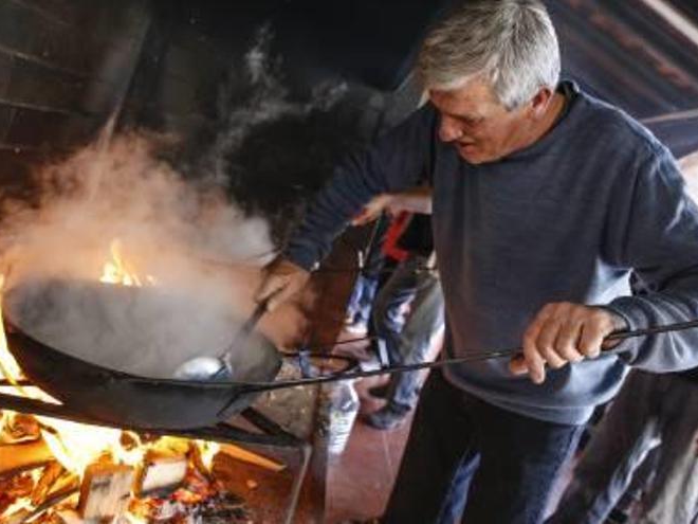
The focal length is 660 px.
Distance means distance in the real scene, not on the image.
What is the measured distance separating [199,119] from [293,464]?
2.10 m

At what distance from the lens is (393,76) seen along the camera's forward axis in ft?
13.3

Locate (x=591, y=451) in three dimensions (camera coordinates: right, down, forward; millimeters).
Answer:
(1380, 1076, 3726)

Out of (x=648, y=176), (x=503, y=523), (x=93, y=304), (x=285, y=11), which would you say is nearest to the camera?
(x=648, y=176)

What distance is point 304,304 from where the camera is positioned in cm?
473

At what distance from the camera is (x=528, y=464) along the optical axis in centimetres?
210

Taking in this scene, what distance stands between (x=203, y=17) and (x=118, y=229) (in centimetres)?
134

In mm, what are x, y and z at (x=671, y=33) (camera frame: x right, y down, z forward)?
(2346, -1664, 4767)

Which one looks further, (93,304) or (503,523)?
(93,304)

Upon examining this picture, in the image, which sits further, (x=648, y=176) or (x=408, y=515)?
(x=408, y=515)

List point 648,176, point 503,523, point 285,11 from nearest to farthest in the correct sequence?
point 648,176 < point 503,523 < point 285,11

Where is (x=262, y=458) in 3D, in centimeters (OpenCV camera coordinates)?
(-42, 95, 319)

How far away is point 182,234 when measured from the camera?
4231 mm

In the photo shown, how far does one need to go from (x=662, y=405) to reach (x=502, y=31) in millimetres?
2578

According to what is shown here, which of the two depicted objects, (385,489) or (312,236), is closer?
(312,236)

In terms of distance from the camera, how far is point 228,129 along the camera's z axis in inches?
160

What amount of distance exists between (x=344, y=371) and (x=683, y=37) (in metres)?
4.16

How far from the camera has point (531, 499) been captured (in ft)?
6.97

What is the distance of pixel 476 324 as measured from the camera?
2.17 meters

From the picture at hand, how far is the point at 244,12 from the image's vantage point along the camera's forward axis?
3810 millimetres

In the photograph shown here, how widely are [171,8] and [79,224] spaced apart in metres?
1.34

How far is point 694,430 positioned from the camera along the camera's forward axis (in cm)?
331

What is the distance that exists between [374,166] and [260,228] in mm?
1939
